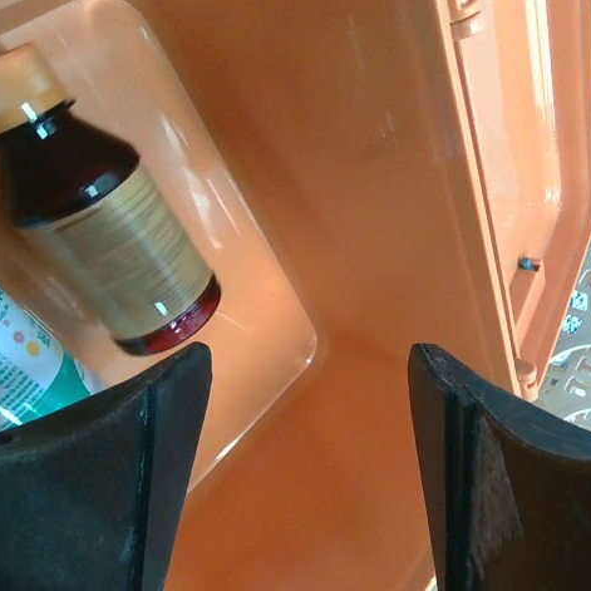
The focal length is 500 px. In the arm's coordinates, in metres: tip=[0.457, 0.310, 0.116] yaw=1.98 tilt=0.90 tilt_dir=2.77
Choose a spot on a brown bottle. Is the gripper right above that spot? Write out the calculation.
Brown bottle: at (82, 196)
Spot straight below the gripper: (219, 308)
Gap right in the picture ≈ -0.044 m
Gap up in the picture ≈ 0.044 m
Picture right, in the arm's axes = (cos(yaw), sin(yaw)) = (cos(1.98), sin(1.98)) = (-0.398, 0.917)
Picture up, in the arm's axes = (-sin(yaw), cos(yaw)) = (-0.917, -0.398)
Move = gap right × picture right + gap up × picture up = -0.044 × (-0.398, 0.917) + 0.044 × (-0.917, -0.398) = (-0.023, -0.058) m
New position = tip + move = (0.457, 0.310) + (-0.023, -0.058) = (0.434, 0.252) m
Length of the move = √((-0.023)² + (-0.058)²) = 0.062 m
Lined up (within 0.02 m)? 0.062 ≥ 0.02, so no
